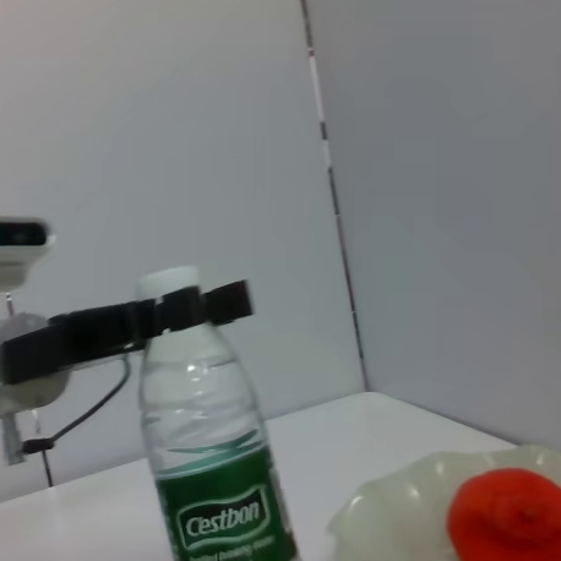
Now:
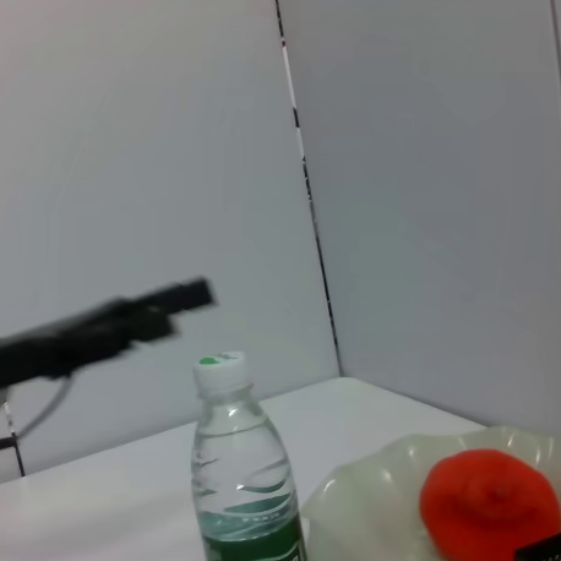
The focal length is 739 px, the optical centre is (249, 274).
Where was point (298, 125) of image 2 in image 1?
[325, 137]
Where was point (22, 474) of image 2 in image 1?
[50, 485]
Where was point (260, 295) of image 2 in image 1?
[285, 307]
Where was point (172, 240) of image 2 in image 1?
[199, 251]
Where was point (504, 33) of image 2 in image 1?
[536, 50]
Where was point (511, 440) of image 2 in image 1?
[540, 459]
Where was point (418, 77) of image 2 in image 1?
[448, 92]
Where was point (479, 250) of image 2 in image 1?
[508, 266]
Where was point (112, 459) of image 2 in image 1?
[136, 468]
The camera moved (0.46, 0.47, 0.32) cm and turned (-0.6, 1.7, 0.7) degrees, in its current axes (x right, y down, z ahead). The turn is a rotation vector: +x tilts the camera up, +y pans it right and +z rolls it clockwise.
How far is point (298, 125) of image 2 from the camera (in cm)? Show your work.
In image 1: (325, 137)
Lens distortion: small
Corrected for the turn = (325, 137) rotated by (0.6, -1.7, -0.7) degrees = (301, 129)
Disparity in y = 129 - 125 = 4 px, too small to triangulate
Depth by eye: about 91.6 cm
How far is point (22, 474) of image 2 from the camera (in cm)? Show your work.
In image 1: (50, 485)
Lens distortion: small
Corrected for the turn = (50, 485) rotated by (0.6, -1.7, -0.7) degrees = (29, 481)
Disparity in x = 29 - 22 = 7 px, too small to triangulate
Depth by eye: about 83.6 cm
